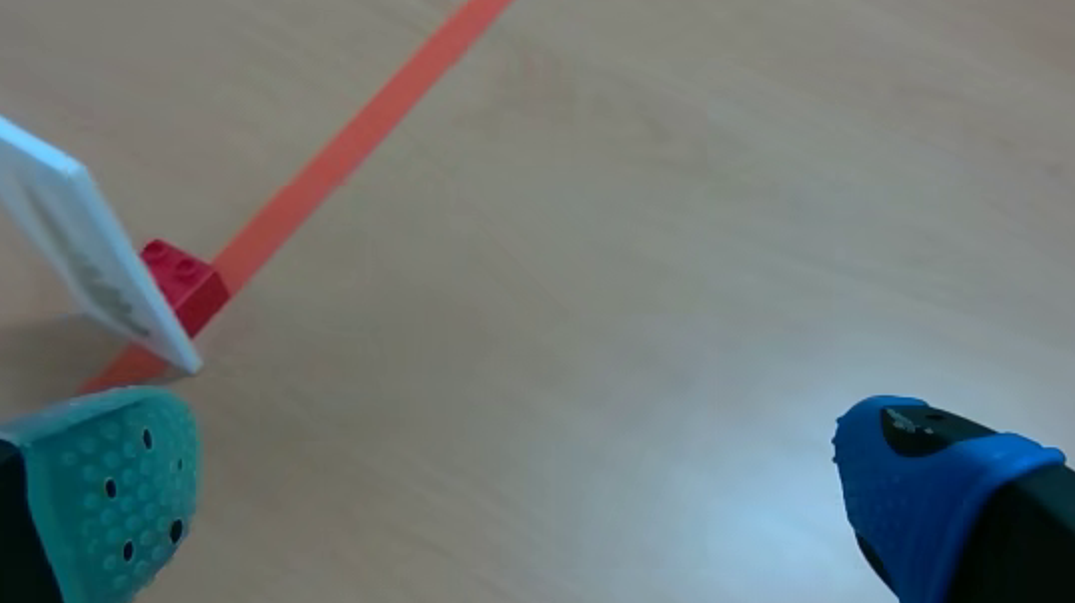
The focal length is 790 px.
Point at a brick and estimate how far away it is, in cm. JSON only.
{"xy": [182, 286], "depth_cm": 31.4}
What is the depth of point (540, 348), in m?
0.338
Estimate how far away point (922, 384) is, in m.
0.346
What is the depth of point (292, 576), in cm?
29.1
